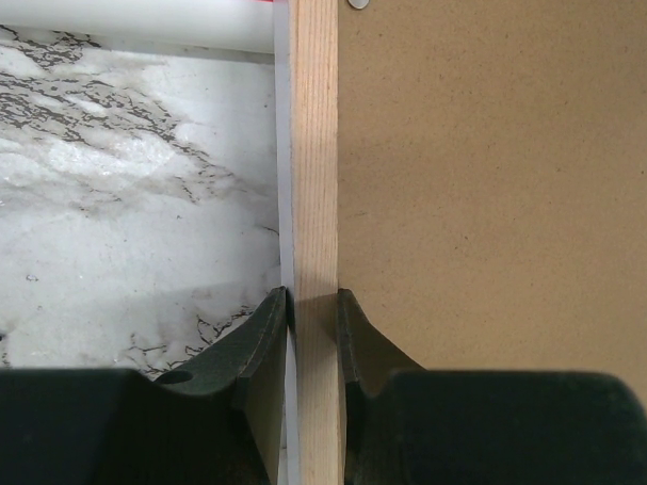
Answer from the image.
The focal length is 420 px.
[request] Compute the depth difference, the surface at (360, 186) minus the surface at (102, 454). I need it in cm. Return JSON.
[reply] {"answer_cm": 11.3}
